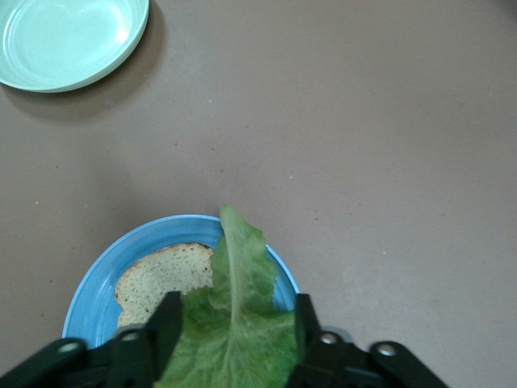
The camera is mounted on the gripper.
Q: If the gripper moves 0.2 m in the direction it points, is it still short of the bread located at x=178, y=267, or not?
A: No.
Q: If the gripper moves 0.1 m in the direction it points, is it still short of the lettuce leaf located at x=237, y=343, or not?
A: No.
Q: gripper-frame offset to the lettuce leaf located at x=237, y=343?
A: 0.005 m left / 0.058 m down / 0.062 m forward.
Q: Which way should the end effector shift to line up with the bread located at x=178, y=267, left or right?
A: left
